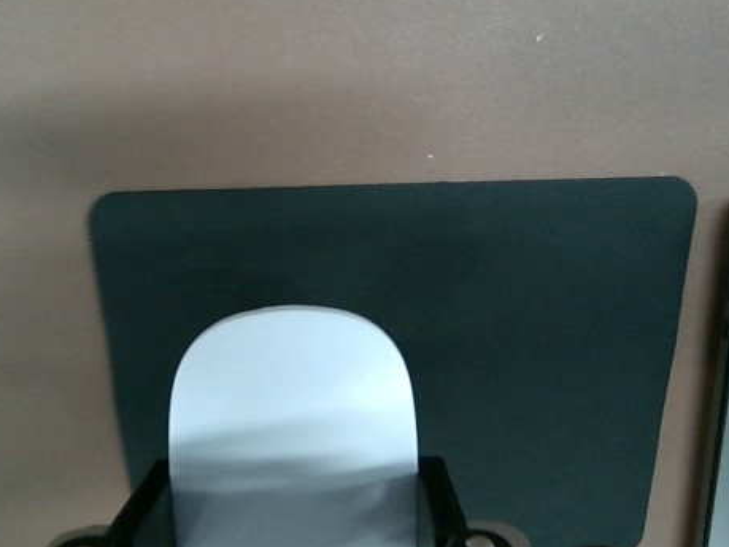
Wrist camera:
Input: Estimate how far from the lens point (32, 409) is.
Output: 8.8 inches.
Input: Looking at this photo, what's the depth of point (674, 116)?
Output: 8.2 inches.
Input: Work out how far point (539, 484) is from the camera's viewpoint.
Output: 10.0 inches.
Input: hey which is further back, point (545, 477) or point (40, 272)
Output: Point (545, 477).
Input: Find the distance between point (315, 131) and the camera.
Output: 7.8 inches.
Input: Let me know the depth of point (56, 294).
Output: 8.2 inches.
